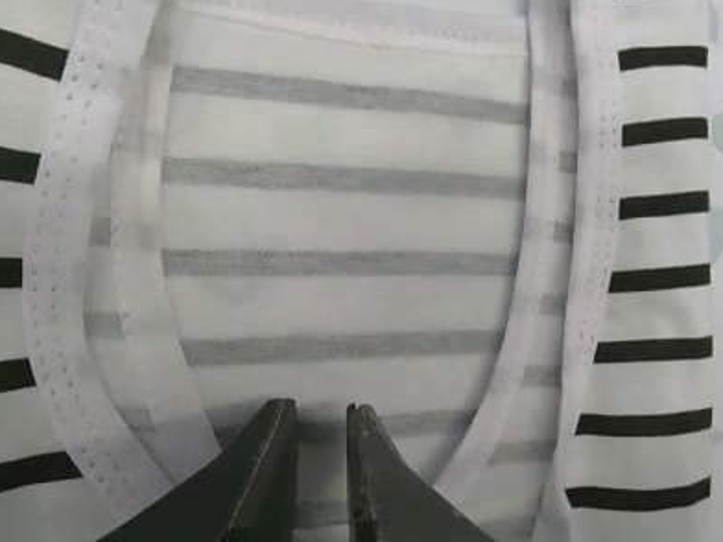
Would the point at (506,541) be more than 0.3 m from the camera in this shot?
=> No.
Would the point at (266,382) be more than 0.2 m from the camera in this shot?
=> No.
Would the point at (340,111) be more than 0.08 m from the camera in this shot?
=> Yes.
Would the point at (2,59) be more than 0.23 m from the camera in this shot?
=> No.
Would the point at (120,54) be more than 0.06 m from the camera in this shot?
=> Yes.
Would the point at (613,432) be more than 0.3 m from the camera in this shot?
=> No.
